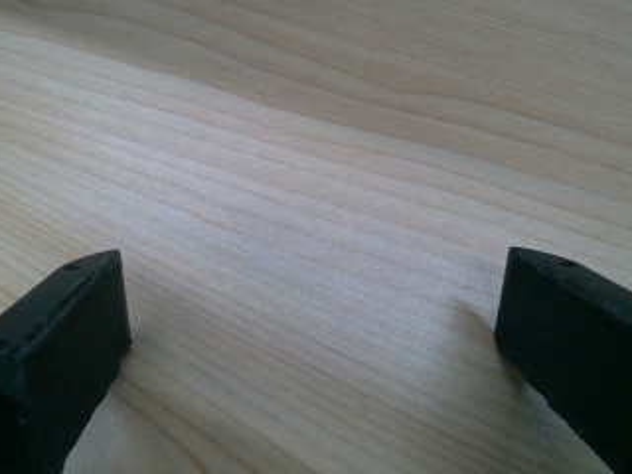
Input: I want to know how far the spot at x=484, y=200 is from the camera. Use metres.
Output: approximately 0.124 metres
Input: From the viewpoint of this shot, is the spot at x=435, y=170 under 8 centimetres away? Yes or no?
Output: no
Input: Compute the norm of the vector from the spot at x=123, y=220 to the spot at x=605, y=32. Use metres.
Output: approximately 0.175 metres
